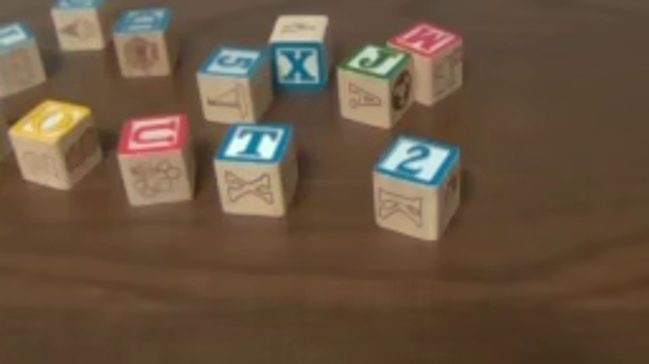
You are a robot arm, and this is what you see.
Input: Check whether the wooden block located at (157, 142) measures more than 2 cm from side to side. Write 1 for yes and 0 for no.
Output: 1
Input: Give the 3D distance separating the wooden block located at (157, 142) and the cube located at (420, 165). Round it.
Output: 12 cm
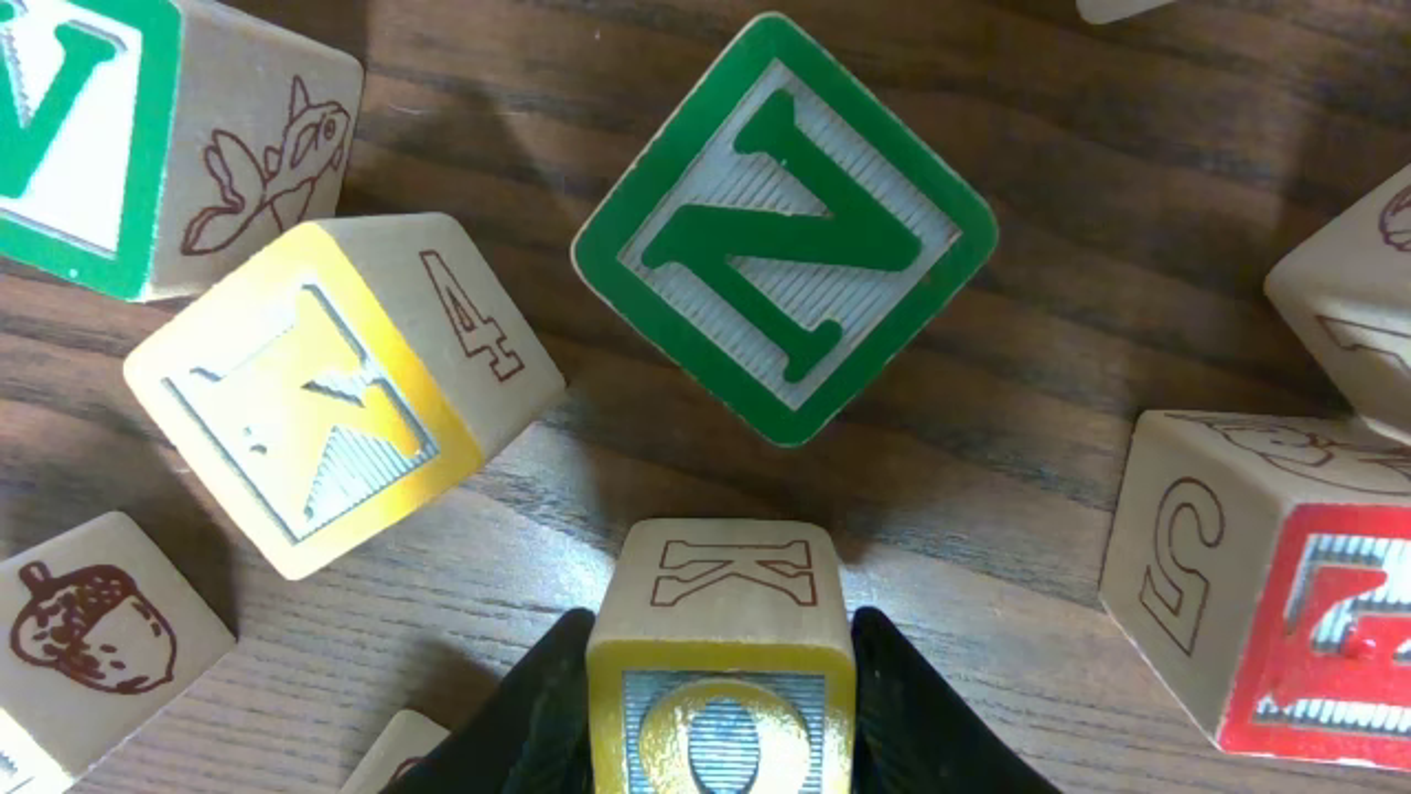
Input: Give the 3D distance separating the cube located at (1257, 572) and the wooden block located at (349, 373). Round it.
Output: 9 cm
